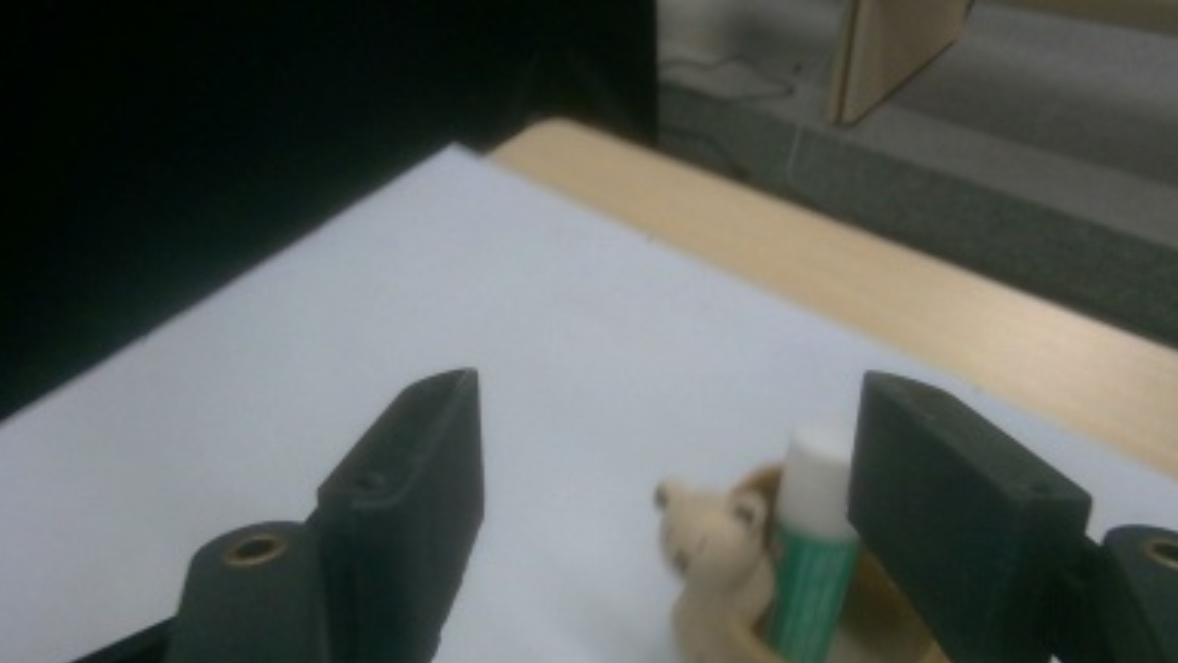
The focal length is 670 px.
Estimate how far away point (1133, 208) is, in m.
1.387
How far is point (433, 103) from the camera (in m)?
1.073
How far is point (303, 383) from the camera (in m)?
0.364
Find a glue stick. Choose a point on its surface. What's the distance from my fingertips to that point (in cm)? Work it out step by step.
Where the fingertips would meet: pixel (659, 409), depth ≈ 11.2 cm
Glue stick: pixel (812, 531), depth ≈ 18.6 cm
Forward = object depth - fingertip depth = 18.6 - 11.2 = 7.4 cm
Right of the fingertips ≈ 4.8 cm
Down from the fingertips ≈ 3.8 cm
Straight-line distance = sqrt(forward^2 + right^2 + down^2) = sqrt(7.4^2 + 4.8^2 + 3.8^2) = 9.6 cm
